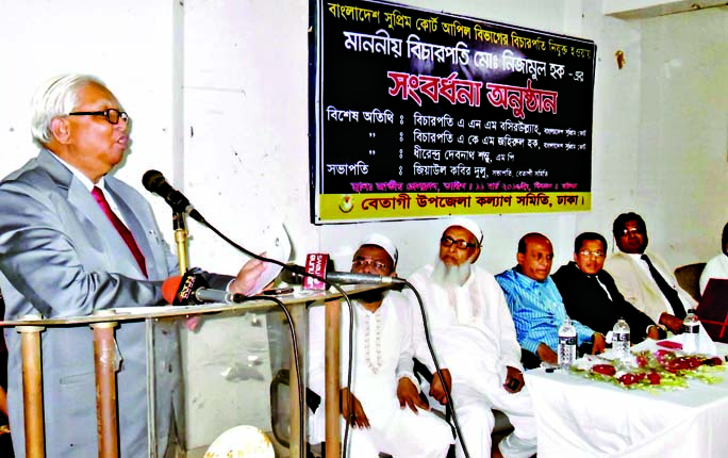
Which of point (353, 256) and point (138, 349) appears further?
point (353, 256)

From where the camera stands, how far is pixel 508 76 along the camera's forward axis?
4.46 m

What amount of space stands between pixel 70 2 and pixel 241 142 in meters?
0.94

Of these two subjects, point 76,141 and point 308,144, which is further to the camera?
point 308,144

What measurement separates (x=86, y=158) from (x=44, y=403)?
79cm

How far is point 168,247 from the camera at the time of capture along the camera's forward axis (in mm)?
2857

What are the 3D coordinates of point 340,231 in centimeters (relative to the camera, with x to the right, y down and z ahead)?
(-12, 1, 372)

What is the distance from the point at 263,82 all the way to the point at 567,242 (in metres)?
2.47

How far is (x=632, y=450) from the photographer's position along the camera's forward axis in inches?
109

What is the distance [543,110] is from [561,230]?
81 centimetres

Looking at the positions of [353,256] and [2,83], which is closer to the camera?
[2,83]

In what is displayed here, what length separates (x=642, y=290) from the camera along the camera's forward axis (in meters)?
4.81

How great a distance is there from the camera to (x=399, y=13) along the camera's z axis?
12.7ft

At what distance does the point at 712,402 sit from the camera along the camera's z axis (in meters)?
2.78

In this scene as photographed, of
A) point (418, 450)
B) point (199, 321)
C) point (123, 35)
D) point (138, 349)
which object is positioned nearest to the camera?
point (199, 321)

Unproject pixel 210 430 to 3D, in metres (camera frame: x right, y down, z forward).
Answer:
(-0.36, 0.48, 1.74)

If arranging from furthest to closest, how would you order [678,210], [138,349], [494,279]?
[678,210], [494,279], [138,349]

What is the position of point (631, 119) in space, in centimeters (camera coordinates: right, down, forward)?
(192, -78, 529)

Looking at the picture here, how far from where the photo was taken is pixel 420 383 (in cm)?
375

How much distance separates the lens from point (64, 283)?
218 centimetres

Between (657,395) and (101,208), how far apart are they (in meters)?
2.16

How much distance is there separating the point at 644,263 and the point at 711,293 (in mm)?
753

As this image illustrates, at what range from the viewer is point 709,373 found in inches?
125
